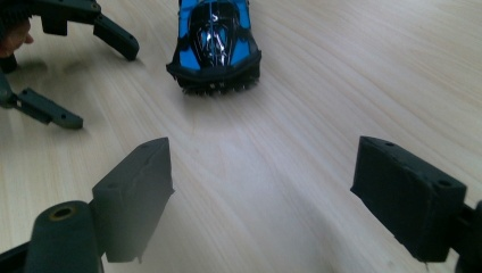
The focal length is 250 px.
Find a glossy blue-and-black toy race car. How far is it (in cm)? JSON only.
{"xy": [216, 59], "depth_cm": 18.0}
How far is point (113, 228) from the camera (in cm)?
6.4
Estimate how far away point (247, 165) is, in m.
0.163
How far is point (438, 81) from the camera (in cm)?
18.0
